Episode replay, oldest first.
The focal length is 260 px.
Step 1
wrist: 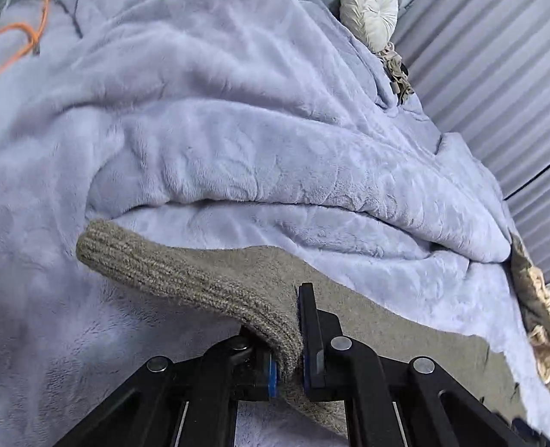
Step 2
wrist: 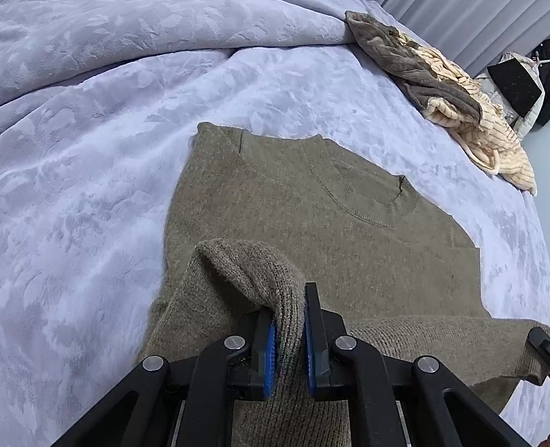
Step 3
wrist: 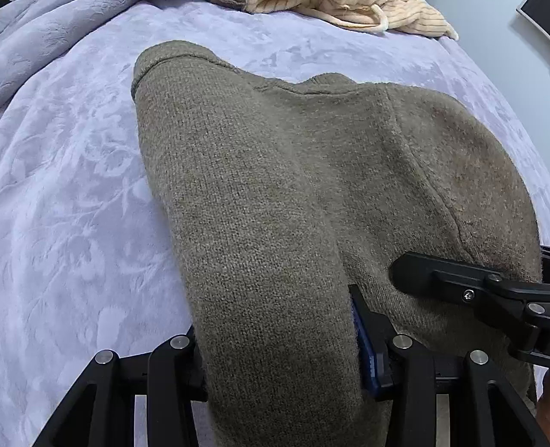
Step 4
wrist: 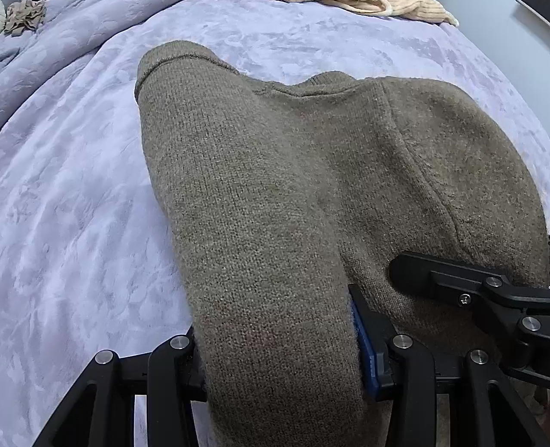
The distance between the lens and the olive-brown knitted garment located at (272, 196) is 9 centimeters.
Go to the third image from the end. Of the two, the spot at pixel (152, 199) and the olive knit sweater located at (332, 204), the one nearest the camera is the spot at pixel (152, 199).
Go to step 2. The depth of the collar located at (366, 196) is 31 centimeters.
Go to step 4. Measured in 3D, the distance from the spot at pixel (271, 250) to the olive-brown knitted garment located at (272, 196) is 2 centimeters.
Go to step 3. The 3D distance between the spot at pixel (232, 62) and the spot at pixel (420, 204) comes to 27 centimeters.
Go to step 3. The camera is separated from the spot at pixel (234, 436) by 6 centimeters.
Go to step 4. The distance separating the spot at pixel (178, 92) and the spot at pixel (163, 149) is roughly 3 centimeters.
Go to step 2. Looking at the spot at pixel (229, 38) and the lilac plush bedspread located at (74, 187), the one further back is the spot at pixel (229, 38).
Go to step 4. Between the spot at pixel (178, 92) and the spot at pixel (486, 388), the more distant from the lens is the spot at pixel (178, 92).
